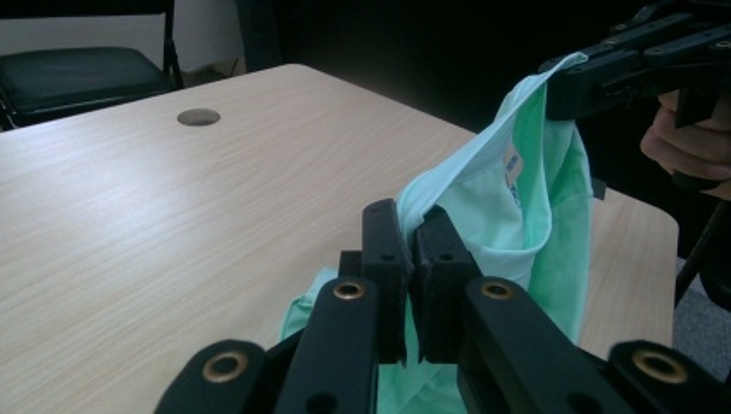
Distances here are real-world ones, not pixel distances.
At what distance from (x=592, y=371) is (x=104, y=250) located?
0.32m

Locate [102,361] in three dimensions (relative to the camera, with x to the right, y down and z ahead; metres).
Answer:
(-0.153, 0.090, 0.216)

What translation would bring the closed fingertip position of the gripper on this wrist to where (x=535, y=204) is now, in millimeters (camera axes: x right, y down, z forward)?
(65, -9, 51)

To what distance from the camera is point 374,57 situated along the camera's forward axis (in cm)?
104.5

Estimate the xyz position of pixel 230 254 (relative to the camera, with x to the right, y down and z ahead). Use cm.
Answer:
(-10.6, 3.7, 29.1)

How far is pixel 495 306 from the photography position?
6.5 cm

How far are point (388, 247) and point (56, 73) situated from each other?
1.28 meters

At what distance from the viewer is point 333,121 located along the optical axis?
1.620ft

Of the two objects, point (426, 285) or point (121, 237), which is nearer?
point (426, 285)

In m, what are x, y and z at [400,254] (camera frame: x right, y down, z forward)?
(0.007, 0.010, 0.079)

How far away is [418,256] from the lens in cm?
8.3

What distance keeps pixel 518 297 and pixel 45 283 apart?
30.7 centimetres

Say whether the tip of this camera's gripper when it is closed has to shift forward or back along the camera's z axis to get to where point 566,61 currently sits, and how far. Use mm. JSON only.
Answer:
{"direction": "forward", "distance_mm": 57}

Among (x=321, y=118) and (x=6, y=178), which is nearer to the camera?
(x=6, y=178)

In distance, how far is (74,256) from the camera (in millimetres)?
271

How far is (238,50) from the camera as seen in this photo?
6.188 feet

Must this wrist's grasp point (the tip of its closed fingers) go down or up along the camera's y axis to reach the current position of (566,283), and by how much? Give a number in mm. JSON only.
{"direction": "down", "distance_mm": 33}

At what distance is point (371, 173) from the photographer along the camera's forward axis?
40.7 cm

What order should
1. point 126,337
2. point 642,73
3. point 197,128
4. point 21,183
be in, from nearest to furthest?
point 642,73 → point 126,337 → point 21,183 → point 197,128

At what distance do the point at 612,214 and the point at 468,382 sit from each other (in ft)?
1.36

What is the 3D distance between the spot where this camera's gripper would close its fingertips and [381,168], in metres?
0.31

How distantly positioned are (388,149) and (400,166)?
0.04 metres

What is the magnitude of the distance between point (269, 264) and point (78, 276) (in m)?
0.13

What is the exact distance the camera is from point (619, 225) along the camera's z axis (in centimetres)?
39.0

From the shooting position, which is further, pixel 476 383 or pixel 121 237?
pixel 121 237

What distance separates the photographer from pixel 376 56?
1036 millimetres

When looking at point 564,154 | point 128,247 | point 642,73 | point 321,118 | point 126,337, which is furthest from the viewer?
point 321,118
